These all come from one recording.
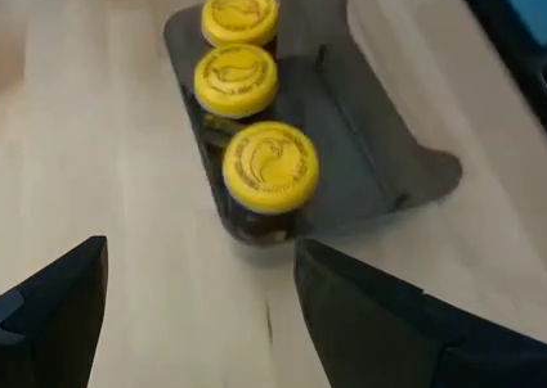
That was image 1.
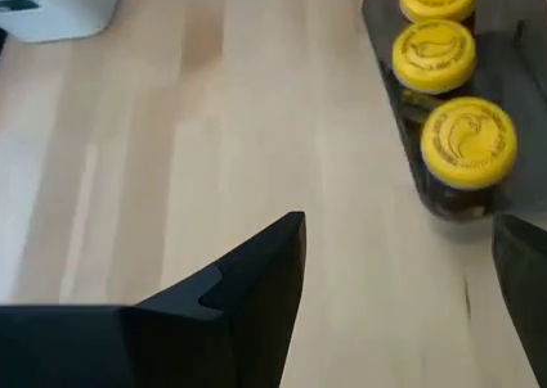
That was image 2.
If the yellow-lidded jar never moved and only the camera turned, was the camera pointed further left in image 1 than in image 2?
No
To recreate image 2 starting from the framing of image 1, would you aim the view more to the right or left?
Left
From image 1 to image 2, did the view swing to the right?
No
